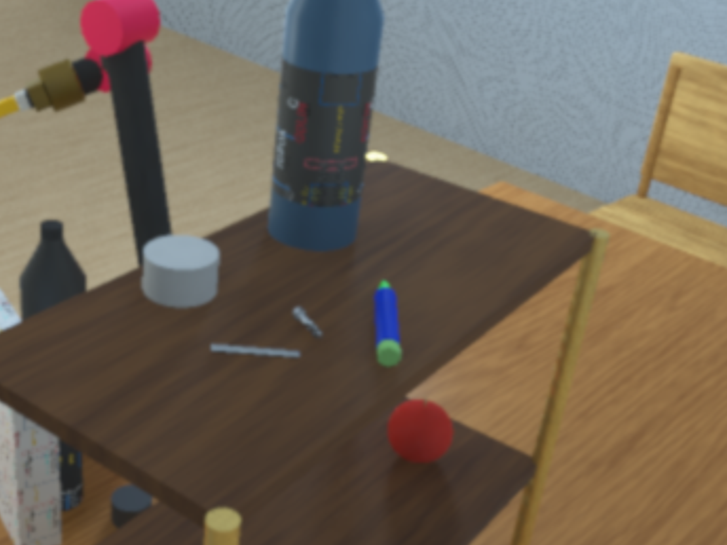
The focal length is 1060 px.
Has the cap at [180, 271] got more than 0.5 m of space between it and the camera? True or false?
true
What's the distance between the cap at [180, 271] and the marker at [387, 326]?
0.15 m
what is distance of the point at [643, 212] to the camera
2.83 m
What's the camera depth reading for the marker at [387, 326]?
0.74 m
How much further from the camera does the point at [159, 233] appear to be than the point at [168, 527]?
0.61 m
